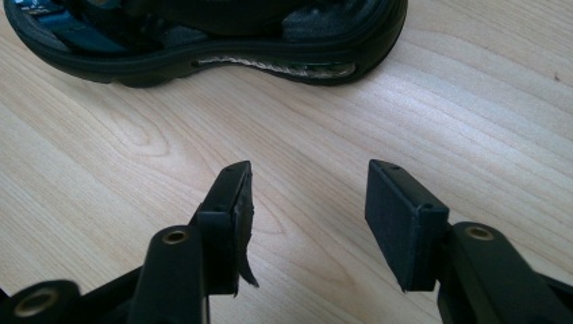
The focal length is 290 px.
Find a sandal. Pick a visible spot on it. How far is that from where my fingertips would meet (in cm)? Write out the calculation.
Where the fingertips would meet: pixel (309, 179), depth ≈ 11.2 cm
Sandal: pixel (138, 43), depth ≈ 13.9 cm
Ahead = object depth - fingertip depth = 13.9 - 11.2 = 2.7 cm
Right of the fingertips ≈ -7.9 cm
Down from the fingertips ≈ -6.3 cm
Total distance = √(ahead² + right² + down²) = √(2.7² + (-7.9)² + (-6.3)²) = 10.5 cm
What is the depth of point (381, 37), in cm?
12.6
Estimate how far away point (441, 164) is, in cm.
13.8
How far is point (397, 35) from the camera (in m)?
0.135
